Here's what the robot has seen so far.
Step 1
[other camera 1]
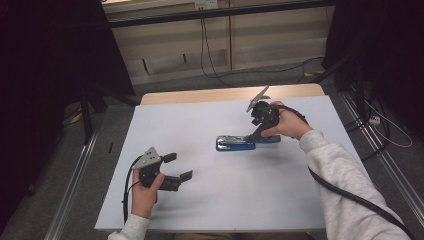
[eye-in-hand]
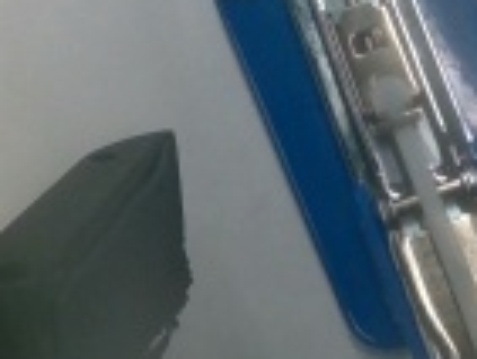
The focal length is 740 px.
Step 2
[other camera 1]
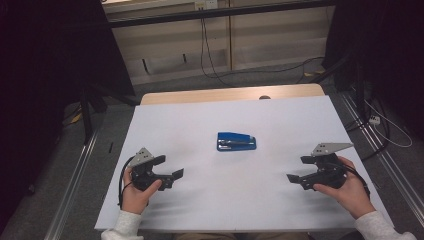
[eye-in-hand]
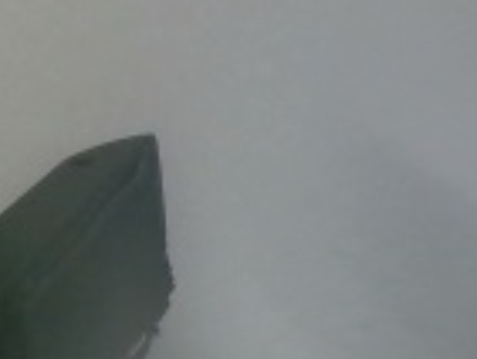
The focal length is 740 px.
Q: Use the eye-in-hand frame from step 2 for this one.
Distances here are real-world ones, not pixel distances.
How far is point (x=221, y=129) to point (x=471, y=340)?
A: About 7.5 centimeters
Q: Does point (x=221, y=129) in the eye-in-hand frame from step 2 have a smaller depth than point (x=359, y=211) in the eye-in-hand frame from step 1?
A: Nope
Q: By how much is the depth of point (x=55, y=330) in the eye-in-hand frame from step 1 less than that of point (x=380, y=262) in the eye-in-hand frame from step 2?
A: 7.6 centimeters
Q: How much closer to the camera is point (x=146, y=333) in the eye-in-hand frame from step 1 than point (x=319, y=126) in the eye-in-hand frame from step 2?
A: 7.6 centimeters
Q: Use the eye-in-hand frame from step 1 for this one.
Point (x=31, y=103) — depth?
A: About 18.5 centimeters
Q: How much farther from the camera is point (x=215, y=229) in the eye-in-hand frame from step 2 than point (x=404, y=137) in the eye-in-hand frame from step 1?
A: 3.5 centimeters
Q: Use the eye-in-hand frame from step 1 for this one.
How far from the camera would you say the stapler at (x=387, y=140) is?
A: About 13.0 centimeters
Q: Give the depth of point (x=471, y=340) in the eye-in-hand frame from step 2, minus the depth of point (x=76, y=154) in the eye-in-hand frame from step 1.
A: -4.4 centimeters
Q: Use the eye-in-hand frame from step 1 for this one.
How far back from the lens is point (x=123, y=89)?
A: About 18.0 centimeters
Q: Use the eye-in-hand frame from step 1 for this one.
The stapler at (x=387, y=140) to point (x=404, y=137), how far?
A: About 0.3 centimeters
